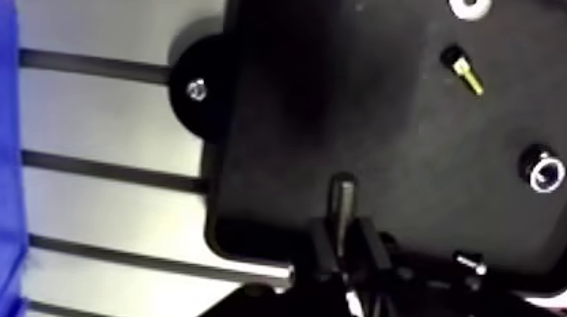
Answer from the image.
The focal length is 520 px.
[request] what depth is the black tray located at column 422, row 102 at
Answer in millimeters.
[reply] It's 213 millimeters away.
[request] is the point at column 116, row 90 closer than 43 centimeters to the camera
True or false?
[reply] True.
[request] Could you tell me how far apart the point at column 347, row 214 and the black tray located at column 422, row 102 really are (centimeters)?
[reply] Somewhere around 7.1 centimeters.
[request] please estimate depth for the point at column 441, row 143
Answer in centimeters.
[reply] The depth is 22.3 centimeters.
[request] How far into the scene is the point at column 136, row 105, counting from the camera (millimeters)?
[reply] Around 214 millimeters.
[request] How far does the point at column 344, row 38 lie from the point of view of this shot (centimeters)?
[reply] Looks like 20.0 centimeters.
